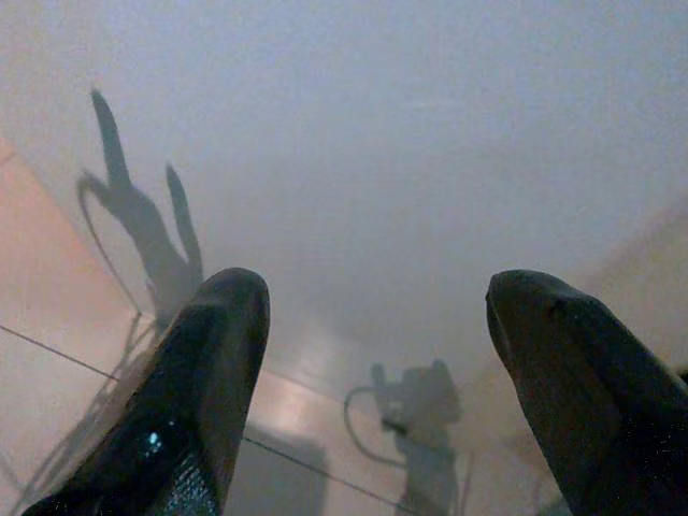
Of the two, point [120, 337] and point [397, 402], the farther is point [120, 337].
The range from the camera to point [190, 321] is 0.074 m.
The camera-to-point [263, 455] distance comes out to 0.683 m.
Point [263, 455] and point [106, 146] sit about 0.511 m from each other.
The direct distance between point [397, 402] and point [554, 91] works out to 0.505 m.
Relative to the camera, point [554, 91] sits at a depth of 0.194 m.
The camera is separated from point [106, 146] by 0.397 m.
